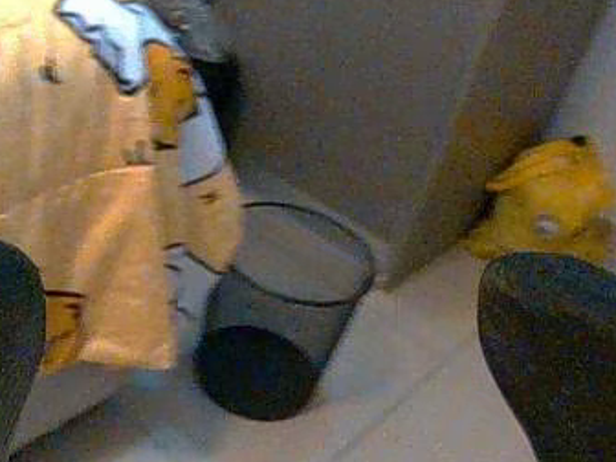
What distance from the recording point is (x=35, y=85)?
0.629 meters

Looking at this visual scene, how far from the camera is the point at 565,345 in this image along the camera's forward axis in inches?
3.44

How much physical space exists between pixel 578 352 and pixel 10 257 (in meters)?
0.070

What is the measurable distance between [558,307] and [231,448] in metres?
0.990

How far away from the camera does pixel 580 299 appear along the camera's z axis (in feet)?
0.284

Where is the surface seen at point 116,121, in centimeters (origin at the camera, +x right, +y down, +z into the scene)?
(-18.6, -10.5, 70.3)

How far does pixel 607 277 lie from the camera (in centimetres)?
9.0

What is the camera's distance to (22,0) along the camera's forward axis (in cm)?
64.9

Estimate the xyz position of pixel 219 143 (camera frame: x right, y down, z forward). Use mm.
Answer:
(-108, -104, 889)

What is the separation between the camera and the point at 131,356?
2.588ft

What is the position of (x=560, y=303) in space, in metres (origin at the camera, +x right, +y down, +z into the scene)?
(0.028, 0.008, 0.088)

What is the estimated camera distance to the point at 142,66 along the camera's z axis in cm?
72.0

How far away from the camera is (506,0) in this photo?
47.25 inches

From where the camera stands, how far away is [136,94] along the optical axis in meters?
0.712
